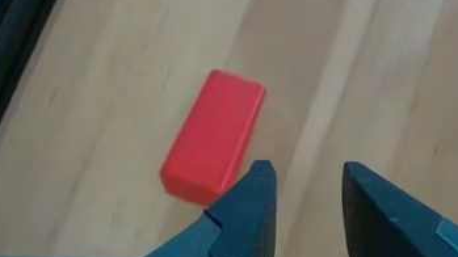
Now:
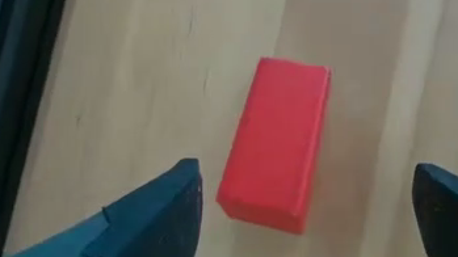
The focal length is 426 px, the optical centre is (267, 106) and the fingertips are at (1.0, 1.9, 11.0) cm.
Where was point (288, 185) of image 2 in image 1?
[217, 169]
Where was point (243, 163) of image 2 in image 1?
[185, 148]
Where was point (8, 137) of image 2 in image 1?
out of view
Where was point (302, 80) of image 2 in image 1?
[242, 91]
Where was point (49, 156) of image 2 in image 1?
[20, 126]
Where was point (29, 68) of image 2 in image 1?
[16, 49]
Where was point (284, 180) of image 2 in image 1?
[214, 165]
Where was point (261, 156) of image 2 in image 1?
[200, 145]
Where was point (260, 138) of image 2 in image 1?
[202, 131]
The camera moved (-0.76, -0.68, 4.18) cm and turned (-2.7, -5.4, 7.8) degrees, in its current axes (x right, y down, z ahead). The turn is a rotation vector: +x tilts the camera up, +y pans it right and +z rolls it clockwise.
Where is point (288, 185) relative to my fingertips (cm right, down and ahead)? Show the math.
Match in image 1: (217, 169)
Lens distortion: small
Without the rotation = (217, 169) rotated by (2.7, 5.4, -7.8) degrees = (265, 152)
Parallax in y = 152 - 185 = -33 px
Pixels from centre = 152 - 106 = 46 px
Depth = (focal length × move down - pixels from centre × move ahead) / parallax = (426 × (-0.68) - 46 × 4.18) / (-33) = (-289.68 - 192.28) / (-33) = -481.96 / (-33) = 14.6 cm
Right of the camera = (x - centre x) × depth / focal length = (288 - 267) × 14.6 / 426 = 0.7 cm
Down from the camera = (y - centre y) × depth / focal length = (185 - 106) × 14.6 / 426 = 2.7 cm
From the fingertips = (right, down, depth) - fingertips = (0.7, 2.7, 14.6) - (1.0, 1.9, 11.0) = (-0.3, 0.8, 3.6) cm
Between the fingers? no
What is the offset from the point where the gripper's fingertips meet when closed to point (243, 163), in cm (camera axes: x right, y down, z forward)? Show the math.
Match in image 1: (185, 148)
Lens distortion: small
Without the rotation = (185, 148) rotated by (2.7, 5.4, -7.8) degrees = (231, 135)
Parallax in y = 135 - 163 = -28 px
Pixels from centre = 135 - 106 = 29 px
Depth = (focal length × move down - pixels from centre × move ahead) / parallax = (426 × (-0.68) - 29 × 4.18) / (-28) = (-289.68 - 121.22) / (-28) = -410.9 / (-28) = 14.7 cm
Right of the camera = (x - centre x) × depth / focal length = (243 - 267) × 14.7 / 426 = -0.8 cm
Down from the camera = (y - centre y) × depth / focal length = (163 - 106) × 14.7 / 426 = 2.0 cm
From the fingertips = (right, down, depth) - fingertips = (-0.8, 2.0, 14.7) - (1.0, 1.9, 11.0) = (-1.8, 0.1, 3.7) cm
Between the fingers? no
